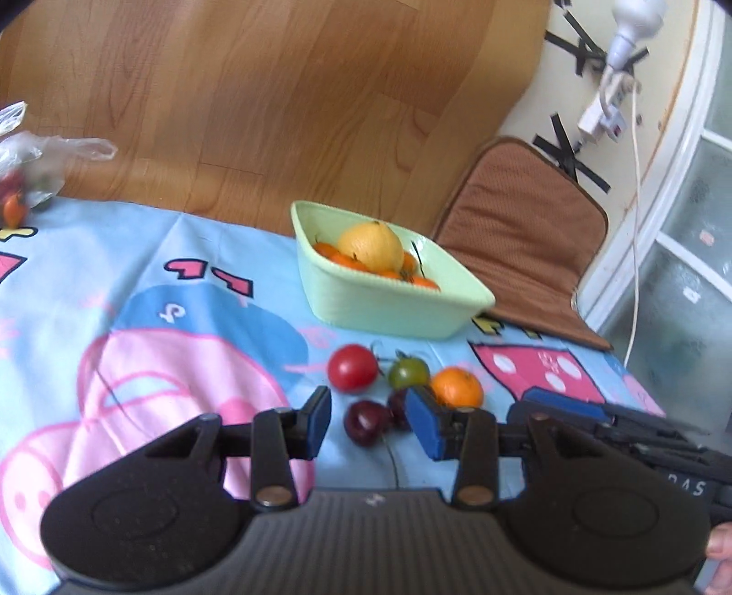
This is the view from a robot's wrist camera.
The point at x=452, y=383 appears at a camera distance of 8 inches.
Between the point at x=454, y=188 and the point at x=165, y=69, the one that lies farther from the camera is the point at x=454, y=188.
In camera coordinates, the point at x=321, y=329 has a depth of 10 inches.
Comparing the point at x=125, y=276 with the point at x=599, y=211, the nearer to the camera is the point at x=125, y=276.
The distance from the point at x=125, y=276 to the point at x=165, y=69 is 10 inches.
The point at x=597, y=339 has a depth from the camera of 19 inches.
